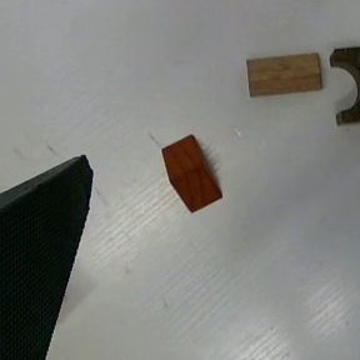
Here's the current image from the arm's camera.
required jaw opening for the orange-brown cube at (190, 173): 3.3 cm
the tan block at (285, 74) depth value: 40.1 cm
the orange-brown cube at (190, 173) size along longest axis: 5.8 cm
